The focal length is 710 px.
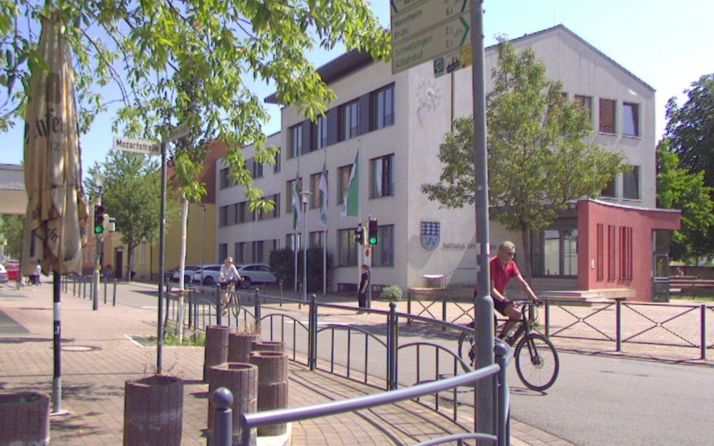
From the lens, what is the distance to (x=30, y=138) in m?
5.83

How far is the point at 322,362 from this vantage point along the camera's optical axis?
1025cm

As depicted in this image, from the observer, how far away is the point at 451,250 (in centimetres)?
3359

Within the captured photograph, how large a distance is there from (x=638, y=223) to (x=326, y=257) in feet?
50.1

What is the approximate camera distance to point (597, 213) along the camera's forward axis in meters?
32.5

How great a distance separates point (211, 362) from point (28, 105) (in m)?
3.34

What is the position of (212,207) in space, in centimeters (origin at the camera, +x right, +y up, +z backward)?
(-1339, 142, -6416)

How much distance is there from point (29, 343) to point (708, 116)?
5238 centimetres

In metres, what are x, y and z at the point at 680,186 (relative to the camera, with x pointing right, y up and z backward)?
(18.80, 2.03, -44.38)

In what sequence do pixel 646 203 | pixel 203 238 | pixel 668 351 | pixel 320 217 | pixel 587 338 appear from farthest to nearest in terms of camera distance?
pixel 203 238 > pixel 646 203 > pixel 320 217 > pixel 587 338 > pixel 668 351

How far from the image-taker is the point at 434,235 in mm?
32988

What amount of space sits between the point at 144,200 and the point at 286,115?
682 inches

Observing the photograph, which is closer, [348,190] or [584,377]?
[584,377]

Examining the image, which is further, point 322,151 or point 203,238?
point 203,238

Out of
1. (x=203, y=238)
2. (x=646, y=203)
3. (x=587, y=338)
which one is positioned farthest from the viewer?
(x=203, y=238)

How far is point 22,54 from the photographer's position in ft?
11.5

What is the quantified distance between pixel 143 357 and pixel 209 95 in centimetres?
416

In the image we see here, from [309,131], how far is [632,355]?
29.0 metres

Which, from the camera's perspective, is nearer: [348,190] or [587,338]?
[587,338]

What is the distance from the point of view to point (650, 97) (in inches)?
1598

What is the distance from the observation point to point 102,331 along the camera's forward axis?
1285cm

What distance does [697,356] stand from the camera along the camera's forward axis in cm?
1463

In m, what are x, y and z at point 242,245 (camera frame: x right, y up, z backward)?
(-10.82, -2.05, -65.53)
